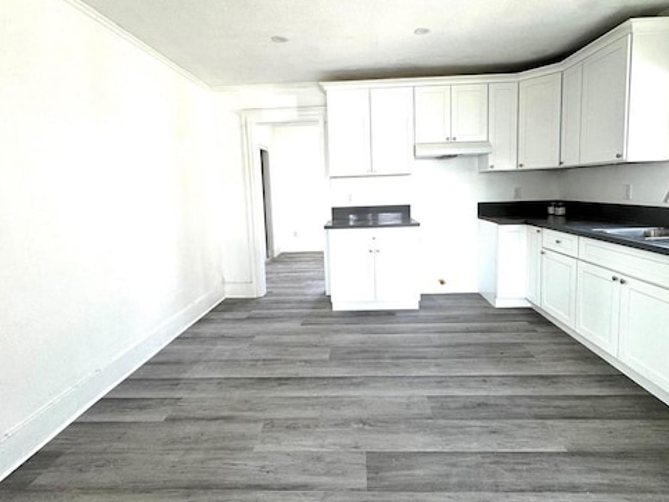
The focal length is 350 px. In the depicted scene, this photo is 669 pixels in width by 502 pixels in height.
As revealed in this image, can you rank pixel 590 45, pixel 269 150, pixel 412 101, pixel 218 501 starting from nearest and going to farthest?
pixel 218 501
pixel 590 45
pixel 412 101
pixel 269 150

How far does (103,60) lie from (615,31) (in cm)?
367

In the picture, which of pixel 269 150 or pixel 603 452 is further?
pixel 269 150

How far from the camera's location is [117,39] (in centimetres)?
244

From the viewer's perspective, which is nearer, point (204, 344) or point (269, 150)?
point (204, 344)

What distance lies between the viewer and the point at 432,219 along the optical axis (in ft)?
13.3

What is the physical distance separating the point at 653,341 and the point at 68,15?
391 centimetres

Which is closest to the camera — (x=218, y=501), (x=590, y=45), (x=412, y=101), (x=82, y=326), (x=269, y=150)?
(x=218, y=501)

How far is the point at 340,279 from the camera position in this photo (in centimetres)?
367

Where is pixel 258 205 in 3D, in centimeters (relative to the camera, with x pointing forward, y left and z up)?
(421, 91, 56)

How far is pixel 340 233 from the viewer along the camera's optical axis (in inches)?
140

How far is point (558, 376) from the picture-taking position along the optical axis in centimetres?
236

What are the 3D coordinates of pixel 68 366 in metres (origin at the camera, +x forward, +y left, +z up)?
(2.14, 1.53, -0.65)

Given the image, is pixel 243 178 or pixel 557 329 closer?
pixel 557 329

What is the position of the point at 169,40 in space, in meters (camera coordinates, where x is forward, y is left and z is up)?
(2.68, 1.30, 1.67)

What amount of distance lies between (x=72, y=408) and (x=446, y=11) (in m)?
3.43

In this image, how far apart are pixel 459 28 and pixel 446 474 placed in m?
2.88

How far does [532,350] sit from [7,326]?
3.26 meters

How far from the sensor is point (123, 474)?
1754 millimetres

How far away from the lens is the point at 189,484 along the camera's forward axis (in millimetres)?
1680

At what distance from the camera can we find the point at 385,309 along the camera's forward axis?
3.74 meters

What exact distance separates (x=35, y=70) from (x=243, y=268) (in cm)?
277

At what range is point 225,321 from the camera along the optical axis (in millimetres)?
3625
